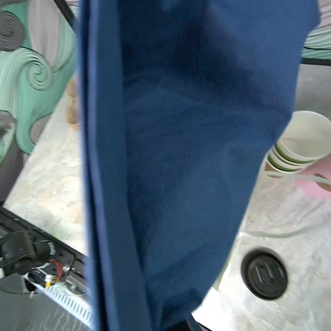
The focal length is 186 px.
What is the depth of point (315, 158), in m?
0.312
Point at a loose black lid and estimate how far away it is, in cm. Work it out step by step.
Location: (263, 275)
Endpoints: (245, 284), (283, 264)
Apparent span = √((283 - 245)² + (284 - 264)²) = 43 px
Physical span ≈ 9.0 cm
Depth = focal length · physical span / apparent span = 186 · 9.0 / 43 = 38.9 cm
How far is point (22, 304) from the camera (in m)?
0.536
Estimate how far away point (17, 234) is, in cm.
46.7
